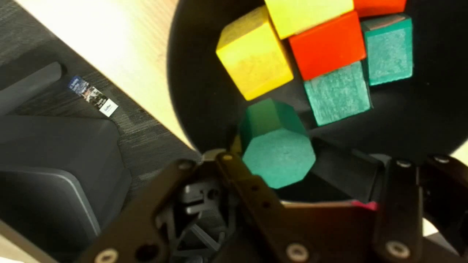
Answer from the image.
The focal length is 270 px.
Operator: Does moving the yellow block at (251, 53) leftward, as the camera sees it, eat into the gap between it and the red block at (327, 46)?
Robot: No
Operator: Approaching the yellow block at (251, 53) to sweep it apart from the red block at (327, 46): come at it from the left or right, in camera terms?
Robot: Right
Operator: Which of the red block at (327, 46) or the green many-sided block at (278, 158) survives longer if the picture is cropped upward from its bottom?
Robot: The red block
